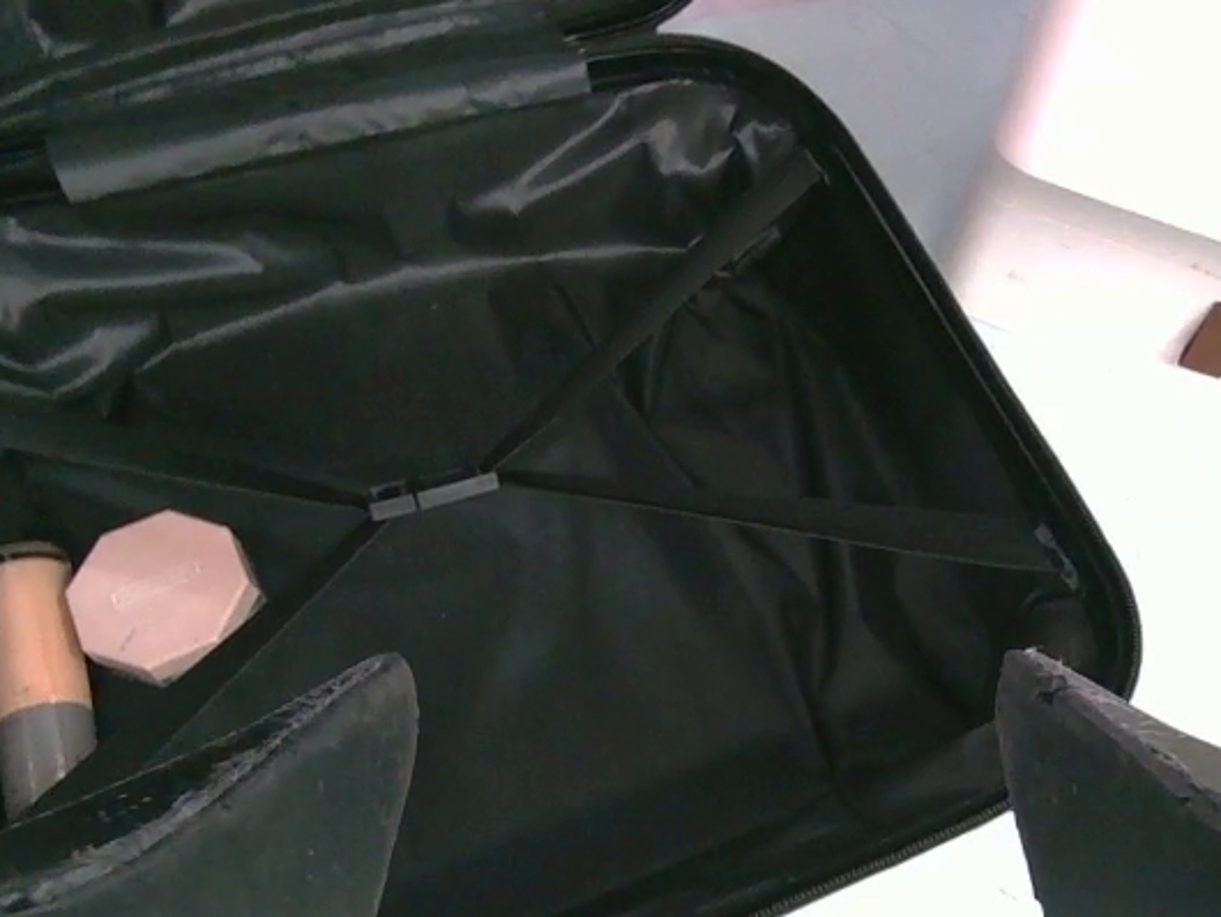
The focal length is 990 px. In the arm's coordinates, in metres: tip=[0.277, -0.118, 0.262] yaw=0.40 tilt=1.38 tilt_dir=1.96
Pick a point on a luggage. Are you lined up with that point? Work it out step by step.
Luggage: at (657, 597)
Where the gripper would land, going straight down: (674, 886)
Error right in the picture ≈ -0.008 m
Error up in the picture ≈ 0.130 m
Picture right, in the arm's axes = (cos(yaw), sin(yaw)) = (cos(0.40), sin(0.40)) = (0.921, 0.389)
Picture up, in the arm's axes = (-sin(yaw), cos(yaw)) = (-0.389, 0.921)
Move = error right * picture right + error up * picture up = -0.008 * (0.921, 0.389) + 0.130 * (-0.389, 0.921) = (-0.058, 0.117) m
New position = tip + move = (0.277, -0.118) + (-0.058, 0.117) = (0.219, -0.001) m
Distance to move = sqrt((-0.058)^2 + 0.117^2) = 0.131 m
Lined up (within 0.02 m)? 0.131 >= 0.02, so no
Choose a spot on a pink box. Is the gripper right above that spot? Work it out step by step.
Pink box: at (162, 597)
Where the gripper would land, going straight down: (674, 886)
Error right in the picture ≈ -0.201 m
Error up in the picture ≈ 0.113 m
Picture right, in the arm's axes = (cos(yaw), sin(yaw)) = (cos(0.40), sin(0.40)) = (0.921, 0.389)
Picture up, in the arm's axes = (-sin(yaw), cos(yaw)) = (-0.389, 0.921)
Move = error right * picture right + error up * picture up = -0.201 * (0.921, 0.389) + 0.113 * (-0.389, 0.921) = (-0.229, 0.026) m
New position = tip + move = (0.277, -0.118) + (-0.229, 0.026) = (0.048, -0.092) m
Distance to move = sqrt((-0.229)^2 + 0.026^2) = 0.230 m
Lined up (within 0.02 m)? 0.230 >= 0.02, so no
